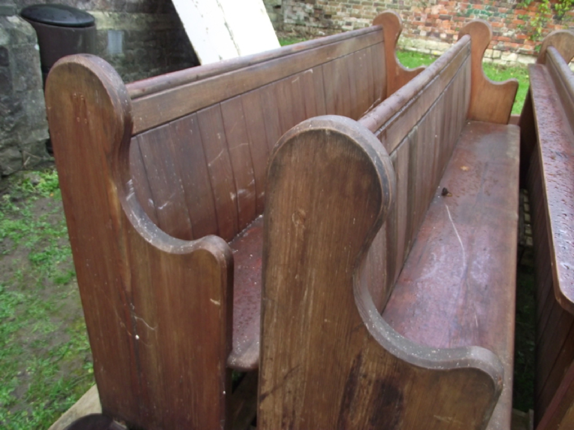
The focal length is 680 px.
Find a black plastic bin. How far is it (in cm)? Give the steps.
Location: (61, 32)
Edge pixels: (20, 14), (95, 45)
Apparent span = √((95 - 20)² + (45 - 14)²) = 81 px
Real span ≈ 48.7 cm
Distance = focal length × real span / apparent span = 680 × 48.7 / 81 = 408.8 cm
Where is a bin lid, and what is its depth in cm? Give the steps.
Location: (58, 15)
Edge pixels: (20, 11), (94, 20)
Apparent span = √((94 - 20)² + (20 - 11)²) = 75 px
Real span ≈ 44.4 cm
Distance = focal length × real span / apparent span = 680 × 44.4 / 75 = 402.6 cm
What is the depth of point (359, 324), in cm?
194.4
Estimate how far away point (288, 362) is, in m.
2.056
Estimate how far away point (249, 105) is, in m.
2.662
